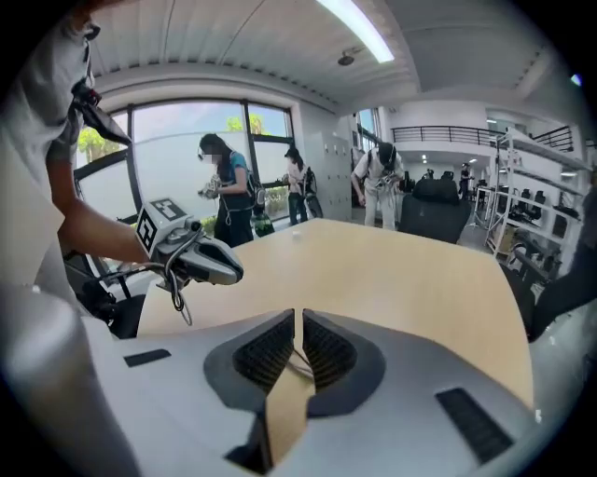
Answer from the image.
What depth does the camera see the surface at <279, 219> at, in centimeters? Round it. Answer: It's roughly 274 cm from the lens.
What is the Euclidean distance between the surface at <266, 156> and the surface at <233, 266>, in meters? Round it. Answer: Roughly 2.52 m in a straight line.
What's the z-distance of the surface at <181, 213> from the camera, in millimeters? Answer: 209 mm, roughly.
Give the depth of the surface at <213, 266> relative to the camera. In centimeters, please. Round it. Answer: Around 19 cm.
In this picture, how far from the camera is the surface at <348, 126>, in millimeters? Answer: I'd say 2996 mm.
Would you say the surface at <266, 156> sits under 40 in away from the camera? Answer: no
